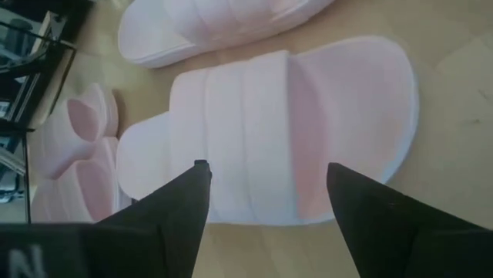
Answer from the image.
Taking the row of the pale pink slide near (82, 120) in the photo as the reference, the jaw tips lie below it.
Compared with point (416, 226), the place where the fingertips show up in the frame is higher.
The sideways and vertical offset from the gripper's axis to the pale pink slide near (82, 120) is 0.217 m left and 0.033 m down.
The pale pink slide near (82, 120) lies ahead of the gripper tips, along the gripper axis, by 0.204 m.
